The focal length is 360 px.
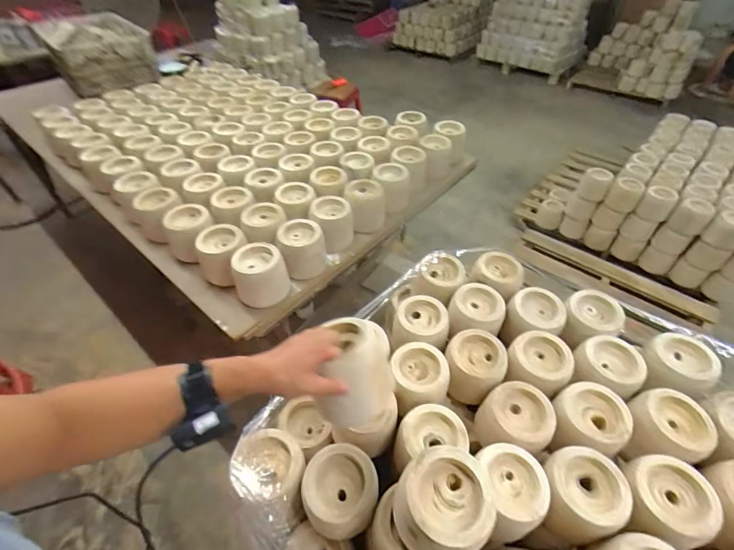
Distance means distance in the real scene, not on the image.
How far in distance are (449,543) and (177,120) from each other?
157.1cm

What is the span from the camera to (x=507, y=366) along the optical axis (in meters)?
0.76

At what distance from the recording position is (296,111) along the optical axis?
148.5 cm

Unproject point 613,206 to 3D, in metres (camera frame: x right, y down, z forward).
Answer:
(1.102, -0.310, 1.608)

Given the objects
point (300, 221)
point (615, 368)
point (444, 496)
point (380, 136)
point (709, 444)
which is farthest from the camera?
point (380, 136)

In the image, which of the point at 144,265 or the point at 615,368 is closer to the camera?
the point at 615,368

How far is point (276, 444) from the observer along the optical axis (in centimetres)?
66.0

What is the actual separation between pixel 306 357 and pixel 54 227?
226.1 cm

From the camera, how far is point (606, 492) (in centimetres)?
59.8

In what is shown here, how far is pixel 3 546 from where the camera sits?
23.3 cm

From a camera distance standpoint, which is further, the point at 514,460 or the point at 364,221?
the point at 364,221

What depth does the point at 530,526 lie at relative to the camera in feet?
1.90

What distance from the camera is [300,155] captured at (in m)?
1.25

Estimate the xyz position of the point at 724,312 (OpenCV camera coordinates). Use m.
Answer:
(1.501, 0.155, 1.508)

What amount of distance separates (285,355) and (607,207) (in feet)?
5.59

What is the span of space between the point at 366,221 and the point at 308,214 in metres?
0.19

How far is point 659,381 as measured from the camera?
764 millimetres

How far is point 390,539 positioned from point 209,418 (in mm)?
354

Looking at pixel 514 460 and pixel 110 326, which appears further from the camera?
pixel 110 326

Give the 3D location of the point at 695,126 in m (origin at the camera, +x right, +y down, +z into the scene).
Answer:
(1.593, -0.723, 1.739)

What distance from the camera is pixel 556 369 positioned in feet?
2.45

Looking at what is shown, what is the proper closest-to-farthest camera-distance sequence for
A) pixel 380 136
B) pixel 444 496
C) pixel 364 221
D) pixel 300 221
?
pixel 444 496, pixel 300 221, pixel 364 221, pixel 380 136

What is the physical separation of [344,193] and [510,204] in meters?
1.23
